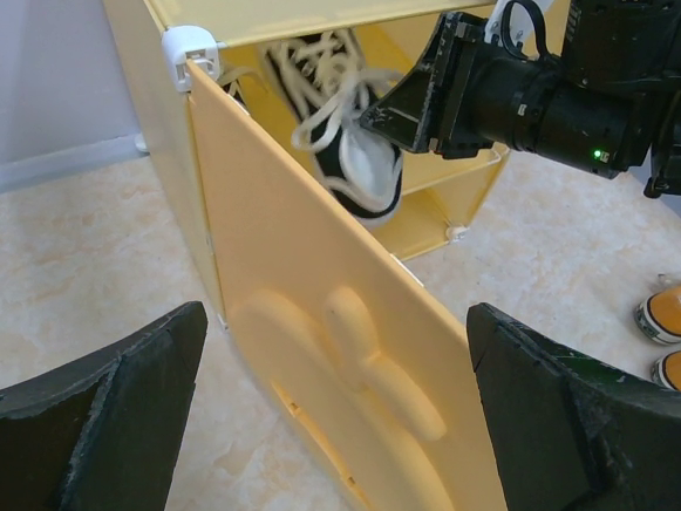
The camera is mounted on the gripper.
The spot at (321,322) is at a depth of eleven inches.
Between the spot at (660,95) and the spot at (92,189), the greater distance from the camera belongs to the spot at (92,189).
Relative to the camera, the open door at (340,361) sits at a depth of eleven inches.
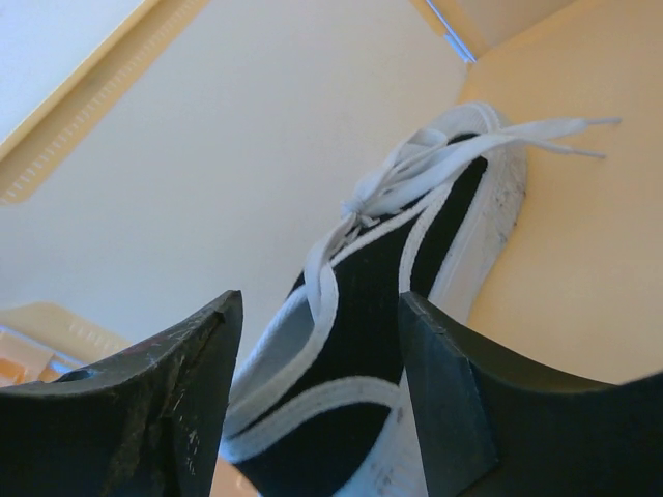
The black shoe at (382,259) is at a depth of seven inches.
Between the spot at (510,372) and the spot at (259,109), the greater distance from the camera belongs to the spot at (259,109).
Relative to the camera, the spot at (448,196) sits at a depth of eight inches.
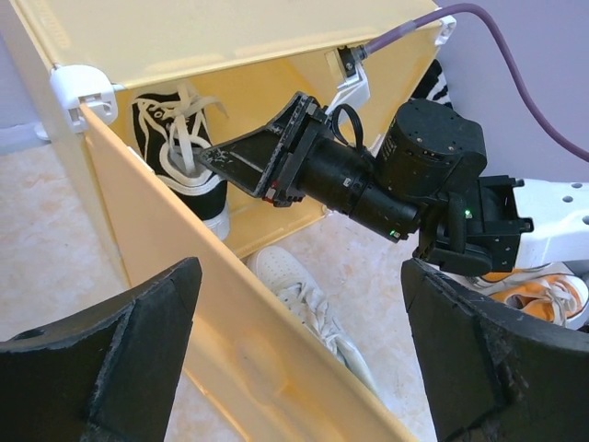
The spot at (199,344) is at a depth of ten inches.
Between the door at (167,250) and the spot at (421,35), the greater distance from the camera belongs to the spot at (421,35).
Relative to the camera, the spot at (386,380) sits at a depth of twenty inches.
